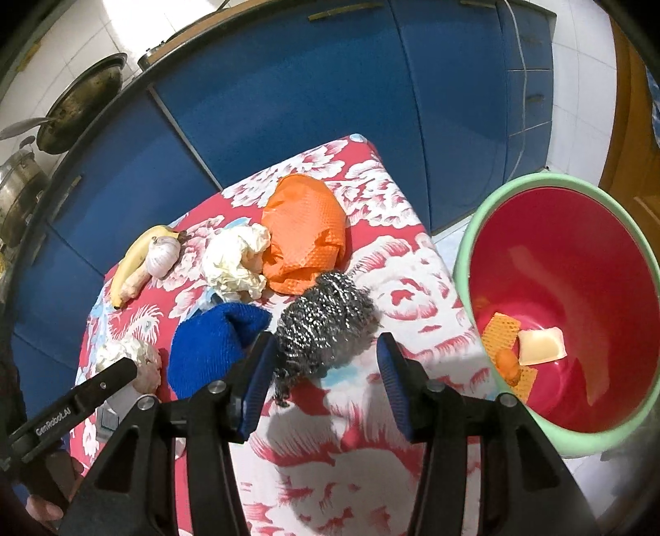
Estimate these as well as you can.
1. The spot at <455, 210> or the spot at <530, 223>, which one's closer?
spot at <530, 223>
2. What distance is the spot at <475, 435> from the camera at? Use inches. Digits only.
2.4
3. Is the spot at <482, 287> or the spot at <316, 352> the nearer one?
spot at <316, 352>
